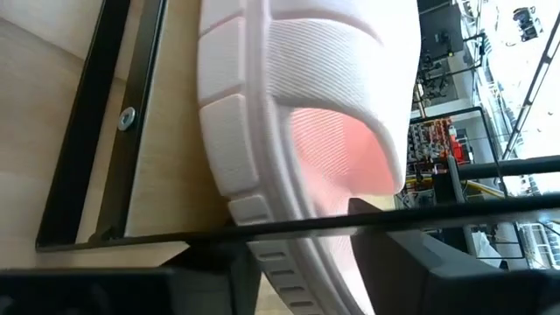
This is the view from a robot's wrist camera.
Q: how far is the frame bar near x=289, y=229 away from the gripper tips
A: It's 53 millimetres.
